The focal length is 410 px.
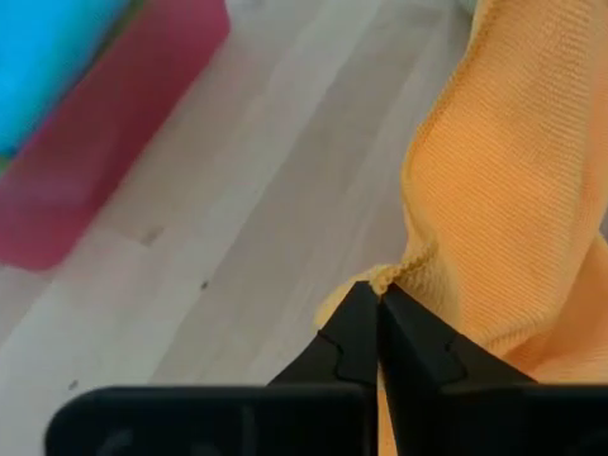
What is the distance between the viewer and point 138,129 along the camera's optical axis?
0.289m

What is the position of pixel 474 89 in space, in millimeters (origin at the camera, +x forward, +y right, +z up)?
(134, 58, 47)

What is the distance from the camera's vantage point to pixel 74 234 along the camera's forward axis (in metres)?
0.269

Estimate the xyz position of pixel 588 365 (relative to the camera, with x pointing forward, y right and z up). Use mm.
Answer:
(161, 120, -58)

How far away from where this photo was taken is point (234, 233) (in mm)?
251

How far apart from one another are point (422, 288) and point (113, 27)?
24.3cm

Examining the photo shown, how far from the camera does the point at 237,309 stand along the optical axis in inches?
9.04

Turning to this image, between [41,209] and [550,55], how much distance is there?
0.851 feet

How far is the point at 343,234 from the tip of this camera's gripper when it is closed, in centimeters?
12.9

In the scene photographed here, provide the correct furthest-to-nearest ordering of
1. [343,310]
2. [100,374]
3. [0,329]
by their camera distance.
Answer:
[0,329], [100,374], [343,310]

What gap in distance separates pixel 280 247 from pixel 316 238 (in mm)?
21

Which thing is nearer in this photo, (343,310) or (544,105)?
(343,310)

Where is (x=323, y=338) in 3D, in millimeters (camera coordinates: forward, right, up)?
(73, 4, -20)

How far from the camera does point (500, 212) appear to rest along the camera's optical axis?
132 millimetres

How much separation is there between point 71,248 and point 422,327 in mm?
257

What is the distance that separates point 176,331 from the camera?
9.11 inches

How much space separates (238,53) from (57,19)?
4.92 inches

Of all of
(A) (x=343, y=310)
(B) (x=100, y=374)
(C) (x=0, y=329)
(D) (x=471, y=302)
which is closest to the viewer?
(A) (x=343, y=310)

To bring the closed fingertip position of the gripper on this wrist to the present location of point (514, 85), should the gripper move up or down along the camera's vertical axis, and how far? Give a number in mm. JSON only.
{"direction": "up", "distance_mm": 68}

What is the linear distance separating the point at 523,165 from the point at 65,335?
252 mm

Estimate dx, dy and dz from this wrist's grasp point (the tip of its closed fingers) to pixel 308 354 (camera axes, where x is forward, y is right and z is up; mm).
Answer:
(-41, -19, -1)

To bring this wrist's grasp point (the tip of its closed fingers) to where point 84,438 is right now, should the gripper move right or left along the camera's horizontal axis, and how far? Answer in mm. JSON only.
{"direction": "left", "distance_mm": 39}

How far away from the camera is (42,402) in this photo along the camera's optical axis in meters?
0.229

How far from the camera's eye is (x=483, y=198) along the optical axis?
13.3 cm

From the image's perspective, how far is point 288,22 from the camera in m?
0.326

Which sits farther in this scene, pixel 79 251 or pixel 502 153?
pixel 79 251
